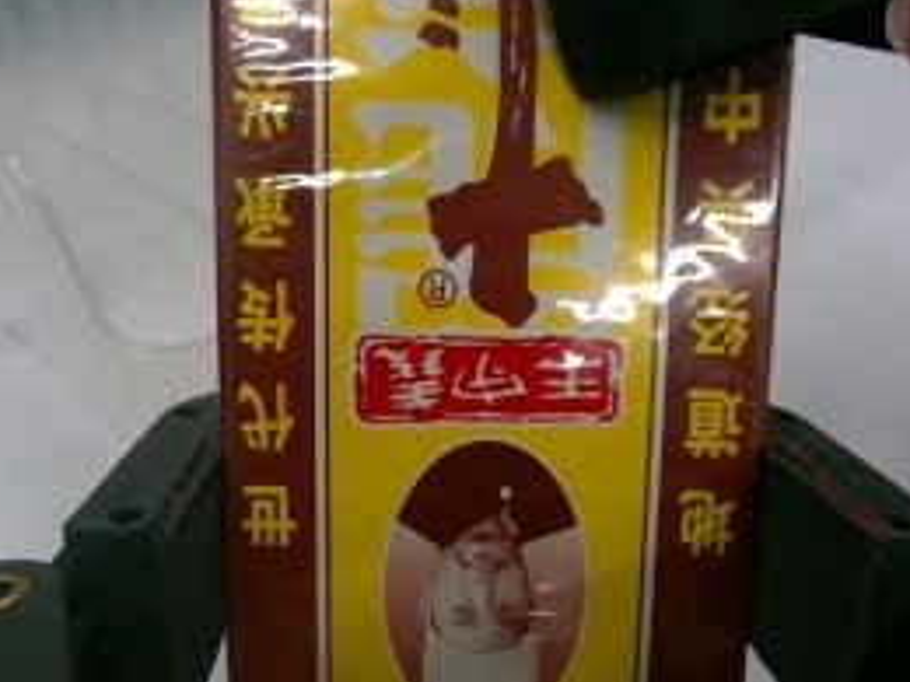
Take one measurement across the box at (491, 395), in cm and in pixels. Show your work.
True size: about 5.6 cm
Edges: (222, 395), (764, 395)
Size in pixels = 764 - 222 = 542 px
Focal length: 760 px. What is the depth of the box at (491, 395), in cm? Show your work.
Distance = focal length * true size / size in pixels = 760 * 5.6 / 542 = 7.9 cm
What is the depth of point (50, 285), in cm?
17.0
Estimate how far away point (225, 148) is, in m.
0.078
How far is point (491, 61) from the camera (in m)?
0.076
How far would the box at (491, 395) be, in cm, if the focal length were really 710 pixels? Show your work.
Distance = focal length * true size / size in pixels = 710 * 5.6 / 542 = 7.3 cm
